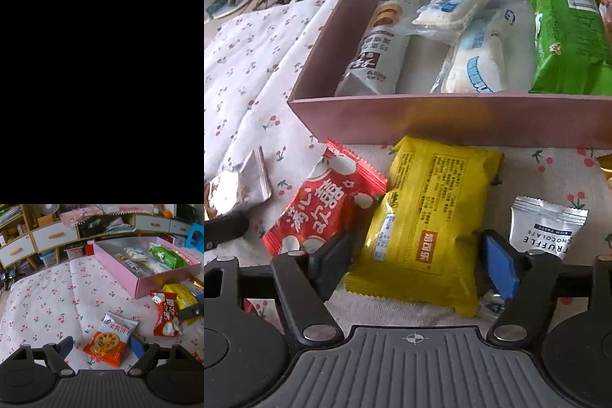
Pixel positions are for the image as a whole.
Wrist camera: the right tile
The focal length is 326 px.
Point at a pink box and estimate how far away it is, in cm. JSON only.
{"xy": [502, 121], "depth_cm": 16.4}
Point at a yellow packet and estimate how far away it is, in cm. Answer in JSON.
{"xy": [429, 225], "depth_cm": 14.5}
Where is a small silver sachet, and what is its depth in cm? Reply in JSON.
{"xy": [546, 228], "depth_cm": 14.2}
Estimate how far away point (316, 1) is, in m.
0.344
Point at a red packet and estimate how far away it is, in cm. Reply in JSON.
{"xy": [324, 204], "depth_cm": 16.2}
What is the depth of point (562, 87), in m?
0.166
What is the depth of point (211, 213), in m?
0.204
